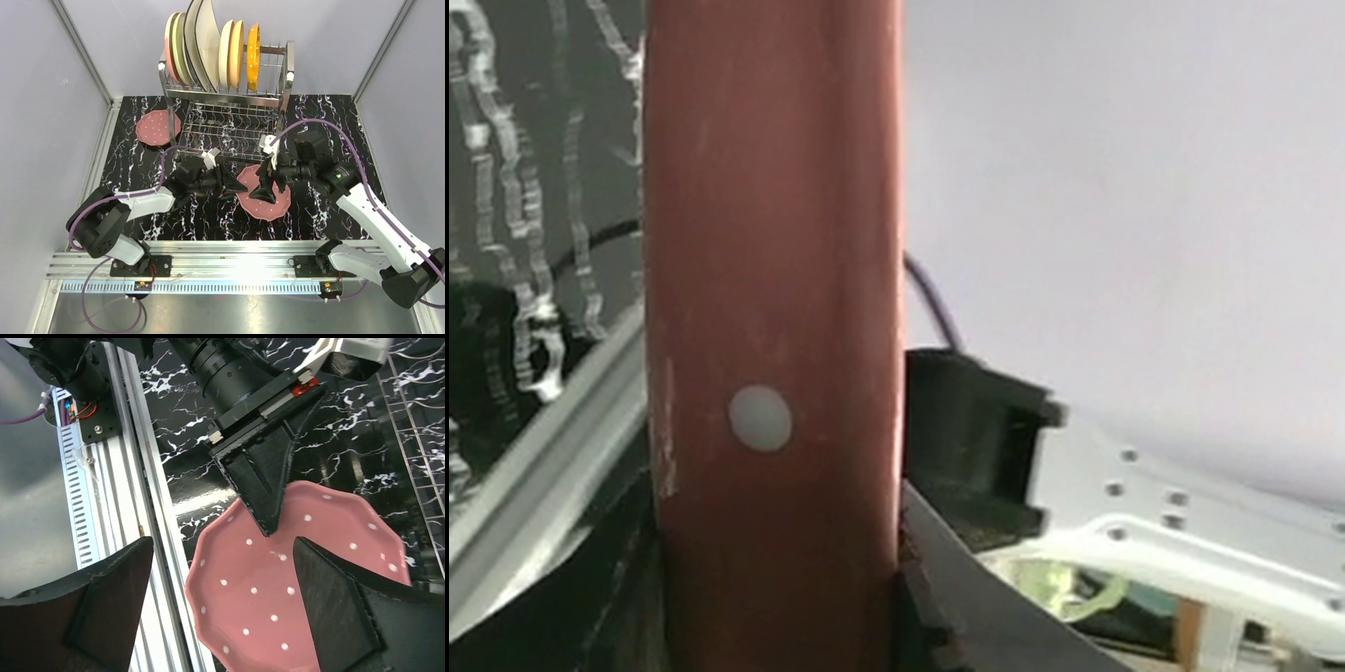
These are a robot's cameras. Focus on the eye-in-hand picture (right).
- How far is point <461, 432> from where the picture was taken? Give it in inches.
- The camera is 12.6 inches from point <461, 432>.
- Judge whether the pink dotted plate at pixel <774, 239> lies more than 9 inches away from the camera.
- no
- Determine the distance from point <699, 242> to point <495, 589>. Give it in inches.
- Around 11.3 inches, point to point.
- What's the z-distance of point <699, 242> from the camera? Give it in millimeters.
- That's 102 millimeters.
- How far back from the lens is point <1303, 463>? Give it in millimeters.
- 796 millimeters.
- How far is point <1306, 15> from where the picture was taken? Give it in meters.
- Roughly 0.631 meters.
